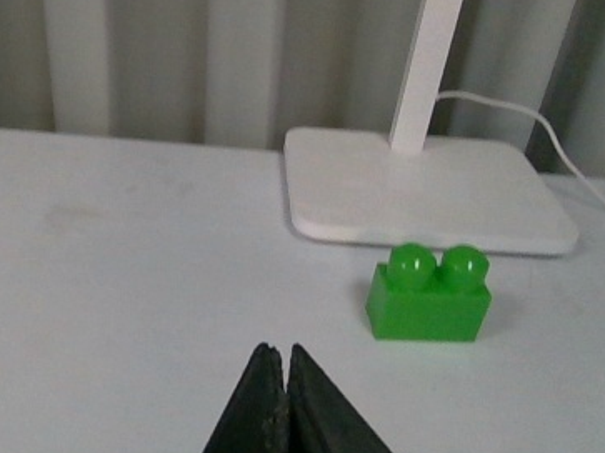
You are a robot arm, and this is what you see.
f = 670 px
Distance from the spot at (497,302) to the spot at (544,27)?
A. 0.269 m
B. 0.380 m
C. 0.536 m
A. 0.269 m
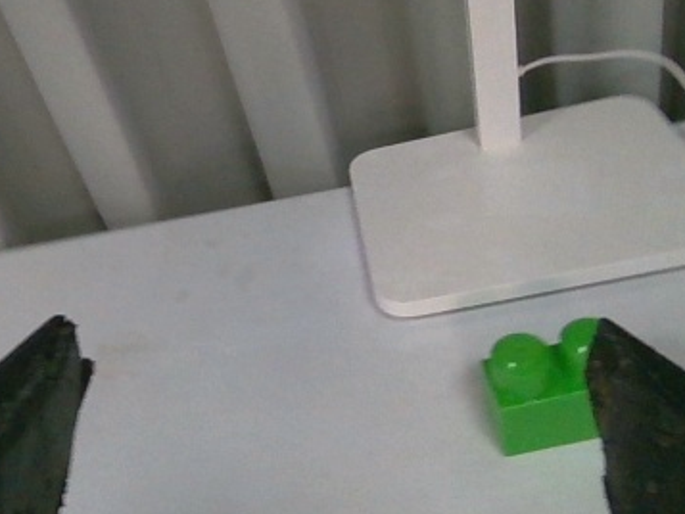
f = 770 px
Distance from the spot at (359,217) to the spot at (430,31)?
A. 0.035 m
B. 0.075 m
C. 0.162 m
C. 0.162 m
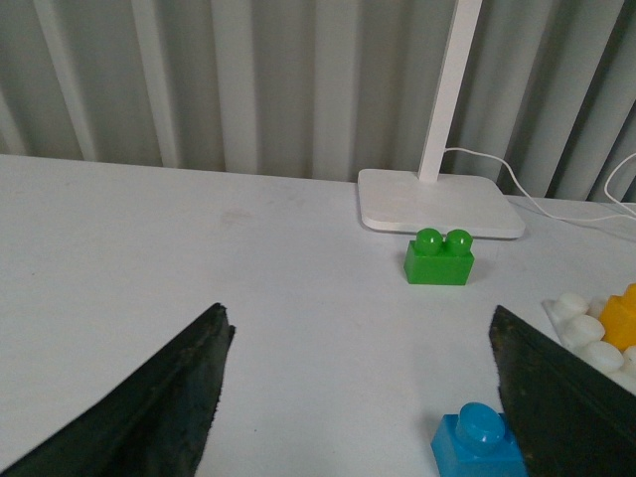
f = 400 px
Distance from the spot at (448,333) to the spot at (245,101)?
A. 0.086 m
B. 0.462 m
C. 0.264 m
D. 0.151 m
B. 0.462 m
